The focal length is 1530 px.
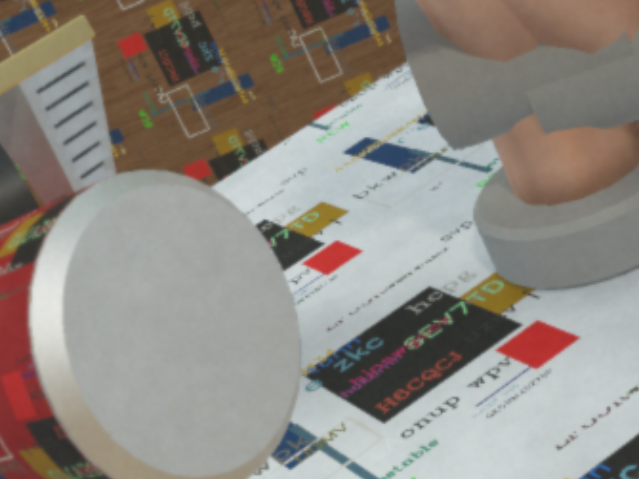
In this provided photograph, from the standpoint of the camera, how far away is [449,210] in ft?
2.836

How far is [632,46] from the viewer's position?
0.680 m

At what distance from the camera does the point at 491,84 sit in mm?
696

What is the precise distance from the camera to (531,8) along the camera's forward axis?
25.75 inches

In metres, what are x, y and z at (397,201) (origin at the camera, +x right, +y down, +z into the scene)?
(0.046, -0.022, 0.907)

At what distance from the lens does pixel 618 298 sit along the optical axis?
2.309ft

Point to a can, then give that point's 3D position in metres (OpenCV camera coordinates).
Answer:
(67, 367), at (-0.046, 0.023, 0.277)

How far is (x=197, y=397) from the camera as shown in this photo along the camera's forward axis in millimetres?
295

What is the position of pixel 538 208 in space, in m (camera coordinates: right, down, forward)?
(0.105, -0.014, 0.736)

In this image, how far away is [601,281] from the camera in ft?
2.369

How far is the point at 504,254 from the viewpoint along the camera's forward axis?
74.1 centimetres
